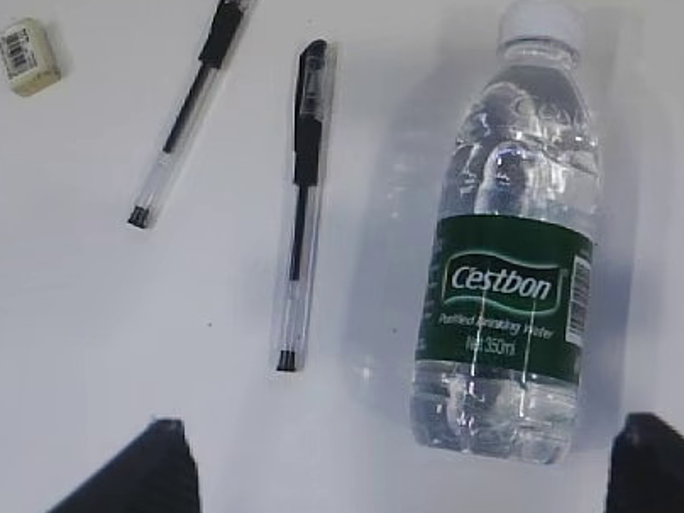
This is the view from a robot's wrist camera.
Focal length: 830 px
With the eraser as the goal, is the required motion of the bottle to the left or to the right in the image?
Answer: left
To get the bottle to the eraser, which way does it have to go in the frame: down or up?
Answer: up
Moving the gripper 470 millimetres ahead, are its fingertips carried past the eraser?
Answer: Yes.
